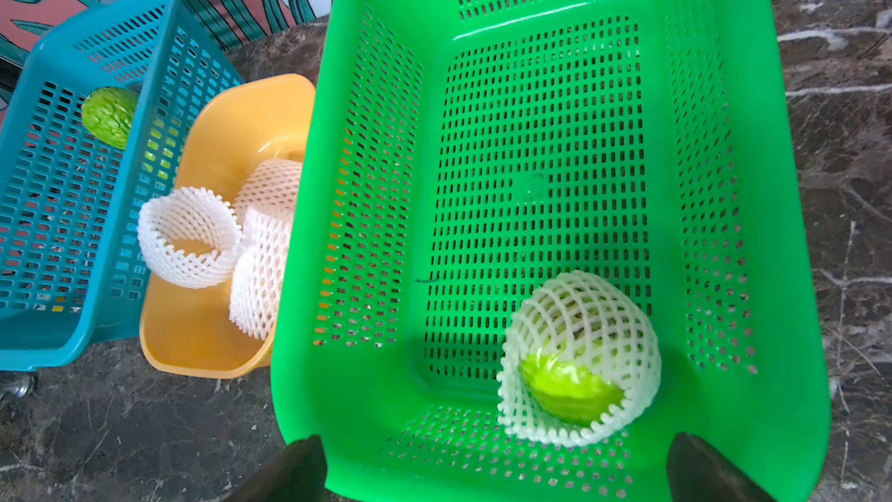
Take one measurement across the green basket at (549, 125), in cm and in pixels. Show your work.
Physical size: about 26.3 cm
Edges: (290, 244), (805, 244)
Size in the image = 805 - 290 = 515 px
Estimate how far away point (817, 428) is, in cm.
12.6
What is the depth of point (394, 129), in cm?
29.8
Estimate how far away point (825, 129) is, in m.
0.231
